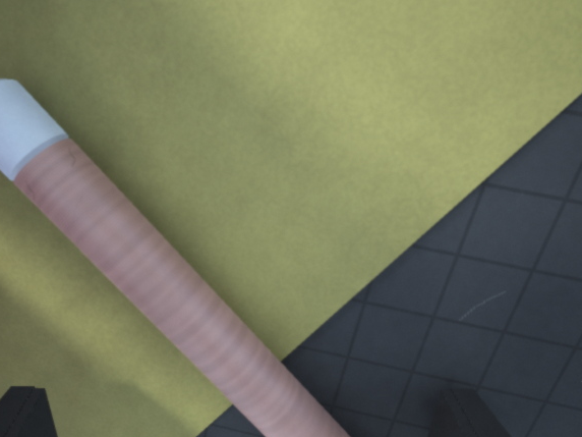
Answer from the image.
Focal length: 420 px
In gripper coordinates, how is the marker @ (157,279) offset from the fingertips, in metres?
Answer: 0.015 metres left, 0.032 metres up, 0.002 metres forward
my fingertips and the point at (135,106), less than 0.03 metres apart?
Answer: no
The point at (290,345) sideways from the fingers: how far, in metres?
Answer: 0.010 metres right
